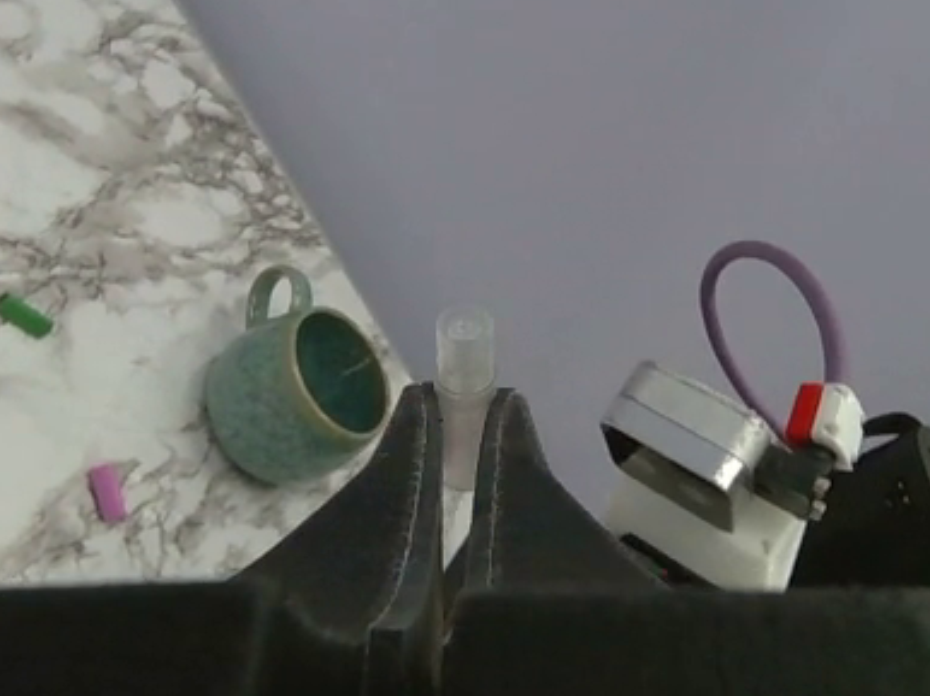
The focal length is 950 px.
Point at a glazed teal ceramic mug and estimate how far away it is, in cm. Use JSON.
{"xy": [297, 393], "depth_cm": 56.1}
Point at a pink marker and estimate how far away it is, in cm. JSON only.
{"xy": [104, 478], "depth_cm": 51.5}
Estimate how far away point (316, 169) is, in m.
0.86
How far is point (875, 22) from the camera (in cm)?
69.9
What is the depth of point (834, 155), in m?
0.73
